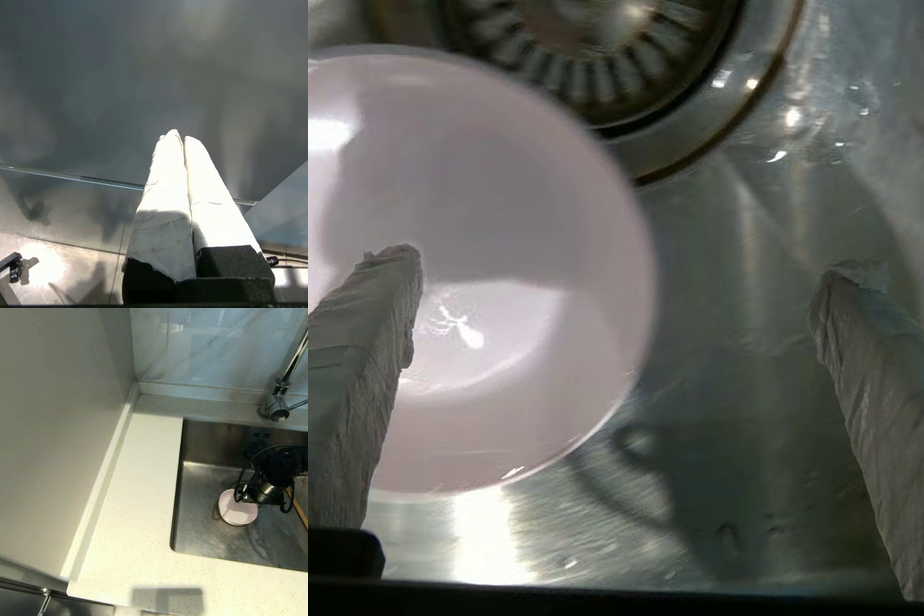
Find out if the drain strainer at [598, 43] is farther than 10 cm from the camera
Yes.

between point [730, 131] and point [528, 518] which is further from camera
Point [528, 518].

How far apart are the drain strainer at [598, 43] and point [795, 384] in real space, point to point?
Approximately 14.8 cm.

When you look at this photo, can you tell me which of the two, point [795, 384] or point [774, 571], is positioned farther away from the camera that took it?
Point [774, 571].

How much more depth does point [805, 459] have than point [760, 70]?
Approximately 7.4 cm.

camera to point [743, 389] distance pls
Approximately 22.5 cm.

